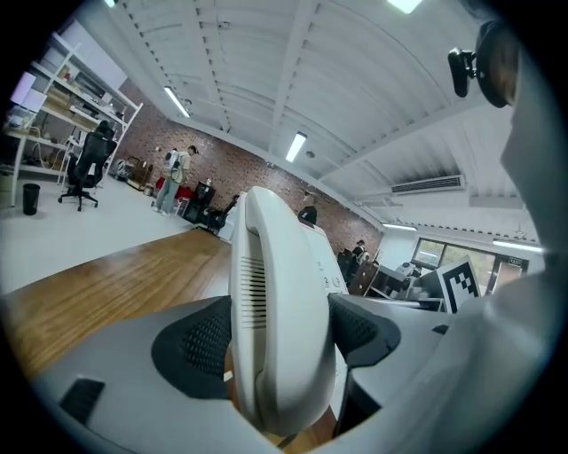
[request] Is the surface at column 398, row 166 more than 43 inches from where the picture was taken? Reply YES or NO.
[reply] YES
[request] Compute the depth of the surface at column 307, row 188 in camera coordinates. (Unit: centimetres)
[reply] About 383.2 centimetres from the camera.
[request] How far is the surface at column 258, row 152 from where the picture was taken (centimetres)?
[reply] 351.4 centimetres.
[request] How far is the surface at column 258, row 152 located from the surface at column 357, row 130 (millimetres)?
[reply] Looks like 2649 millimetres.
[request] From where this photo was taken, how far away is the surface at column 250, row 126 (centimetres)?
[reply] Close to 287.9 centimetres.
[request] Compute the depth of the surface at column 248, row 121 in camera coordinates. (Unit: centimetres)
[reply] Around 269.6 centimetres.
